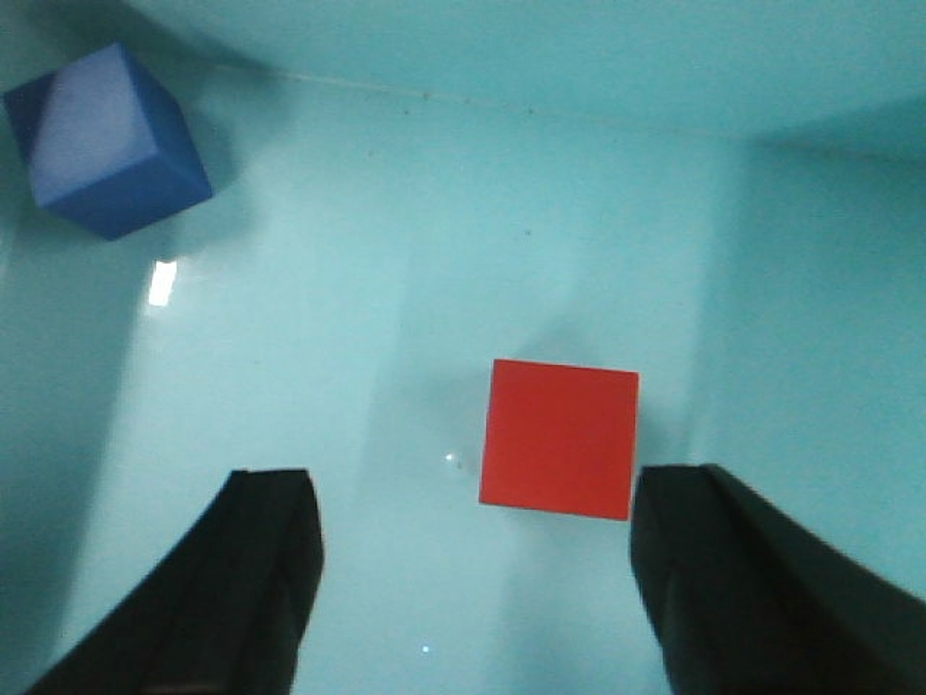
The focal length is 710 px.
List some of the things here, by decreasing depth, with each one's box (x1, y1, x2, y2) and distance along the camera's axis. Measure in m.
1. blue cube: [3, 43, 213, 239]; 0.194 m
2. red cube: [480, 359, 640, 520]; 0.167 m

